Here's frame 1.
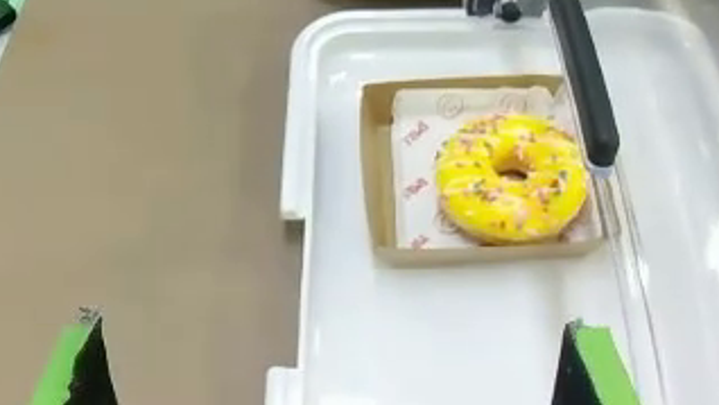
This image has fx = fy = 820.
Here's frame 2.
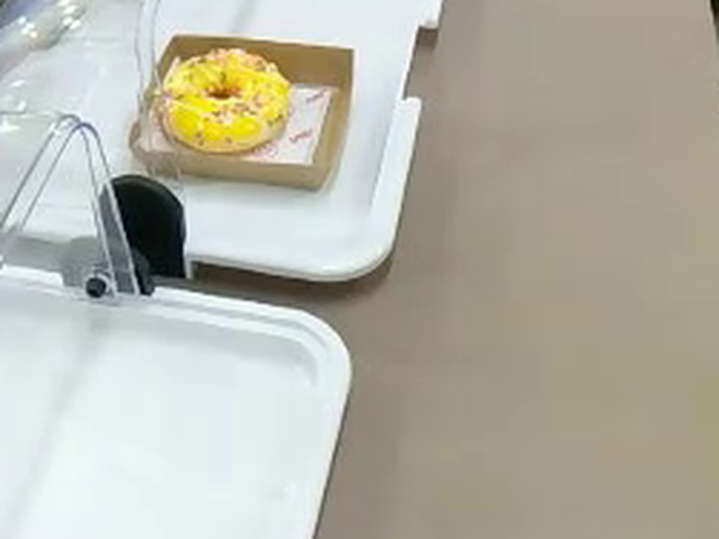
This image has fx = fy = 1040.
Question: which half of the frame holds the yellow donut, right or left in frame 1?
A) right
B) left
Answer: A)

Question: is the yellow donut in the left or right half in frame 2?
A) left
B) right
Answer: A)

